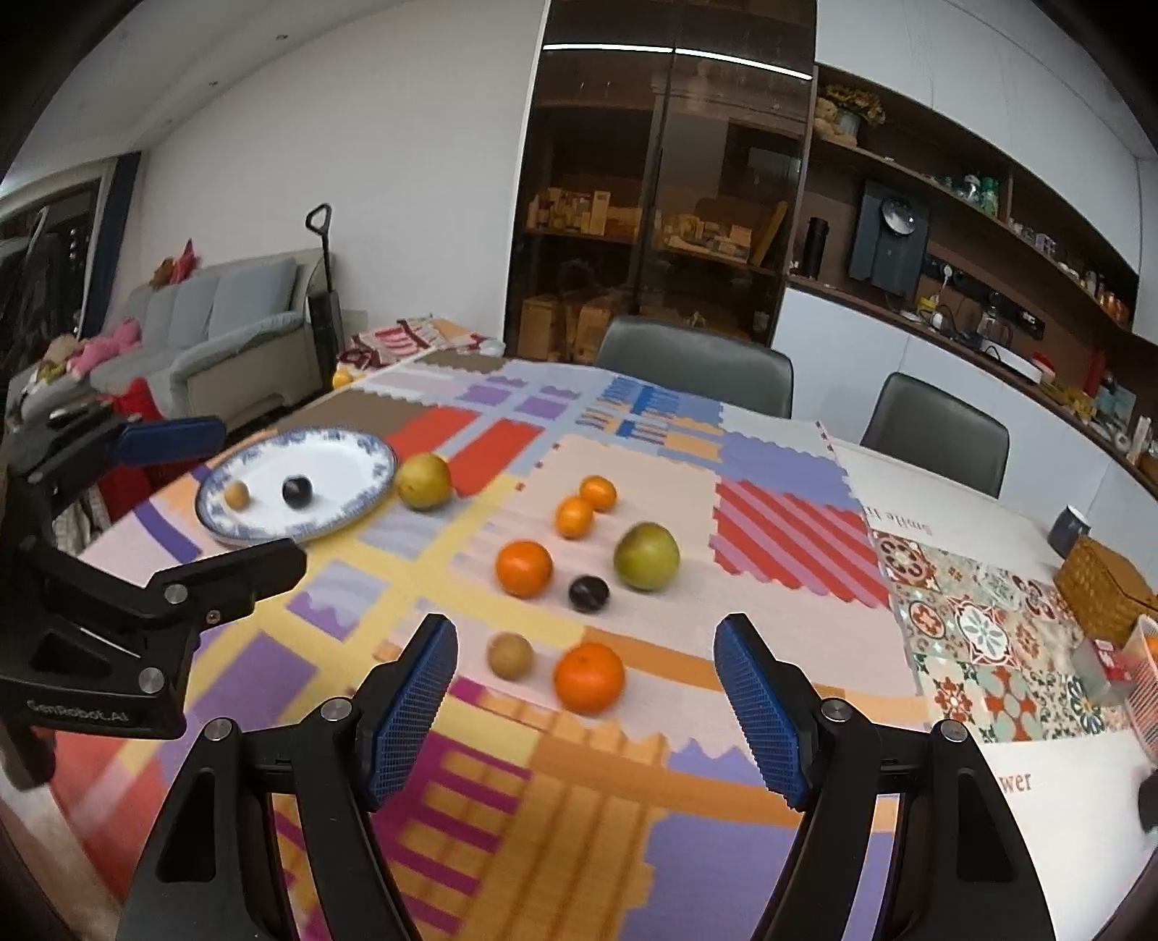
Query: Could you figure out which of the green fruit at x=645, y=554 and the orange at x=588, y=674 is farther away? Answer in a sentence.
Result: Of the green fruit at x=645, y=554 and the orange at x=588, y=674, the more remote from the camera is the green fruit.
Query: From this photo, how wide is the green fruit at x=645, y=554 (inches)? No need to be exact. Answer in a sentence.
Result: The green fruit at x=645, y=554 measures 2 inches across.
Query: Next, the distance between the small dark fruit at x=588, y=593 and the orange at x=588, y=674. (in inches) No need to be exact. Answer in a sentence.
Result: Taking depth into account, the small dark fruit at x=588, y=593 and the orange at x=588, y=674 are 3 inches apart.
